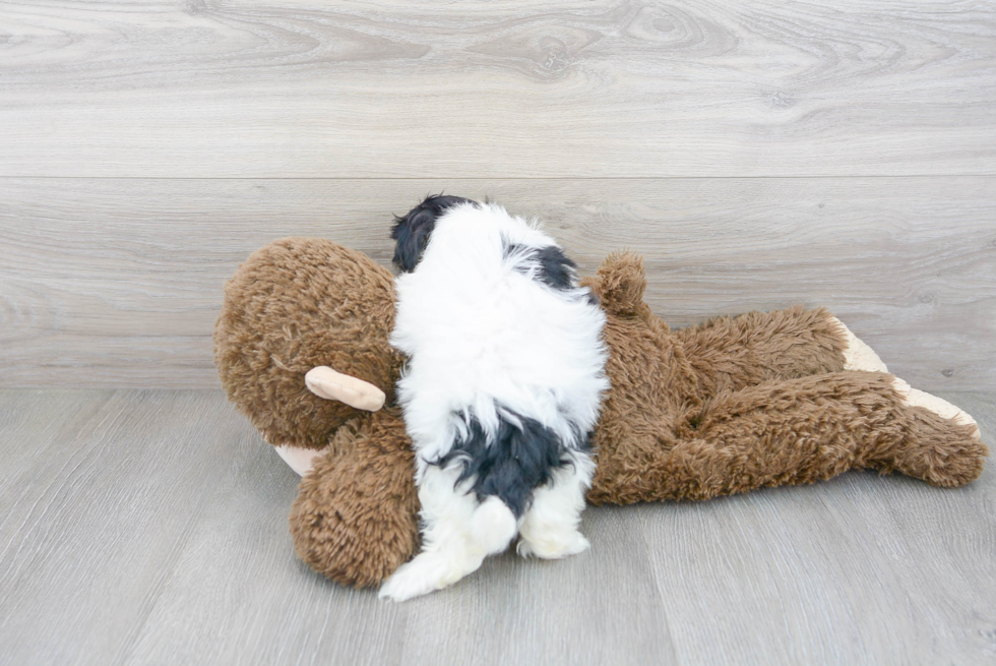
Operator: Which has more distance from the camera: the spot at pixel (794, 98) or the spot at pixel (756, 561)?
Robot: the spot at pixel (794, 98)
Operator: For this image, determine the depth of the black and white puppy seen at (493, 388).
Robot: 70.5 cm
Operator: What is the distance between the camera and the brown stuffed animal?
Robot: 80.4 cm
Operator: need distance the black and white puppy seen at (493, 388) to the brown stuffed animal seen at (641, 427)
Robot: 16.7 cm
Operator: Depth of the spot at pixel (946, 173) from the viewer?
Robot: 91.9 cm
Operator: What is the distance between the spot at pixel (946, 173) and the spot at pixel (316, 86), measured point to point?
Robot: 62.5 cm
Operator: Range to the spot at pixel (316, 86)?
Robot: 87.8 cm
